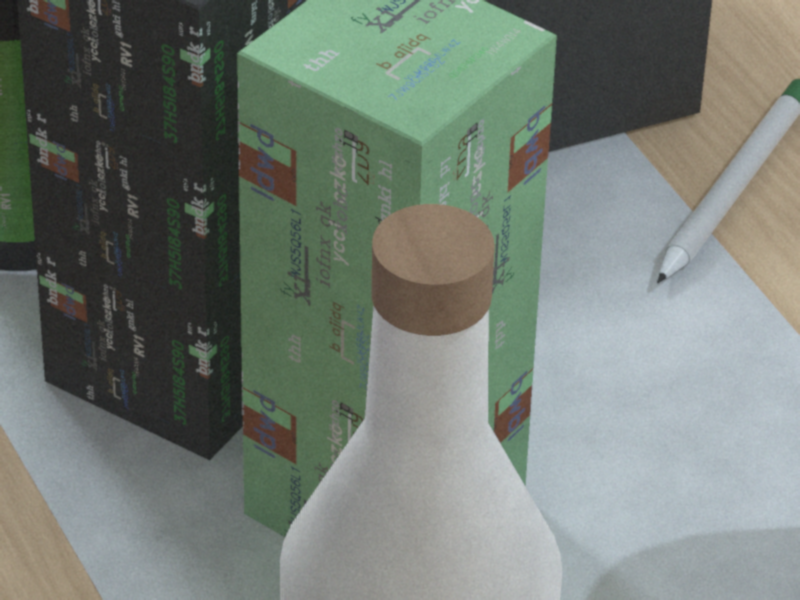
(1) Pick the nearer of the box at [352, 160] and the pen at [732, 181].
Solution: the box
(2) Could you tell me how far apart the surface at [413, 354] and the pen at [732, 181] really are?
Solution: approximately 19.2 inches
(3) How far off is the surface at [147, 344] from whoever took this picture?
Solution: approximately 45.0 inches
(4) What's the camera's distance to the surface at [271, 388]?
Solution: approximately 43.0 inches
(5) How much greater is the camera distance to the surface at [64, 142] than to the surface at [413, 354]?
Solution: approximately 11.8 inches
(6) Looking at this photo, what's the depth of the surface at [709, 200]?
Solution: approximately 49.6 inches
(7) Determine the distance from the box at [352, 160] to the surface at [559, 108].
Solution: approximately 11.6 inches
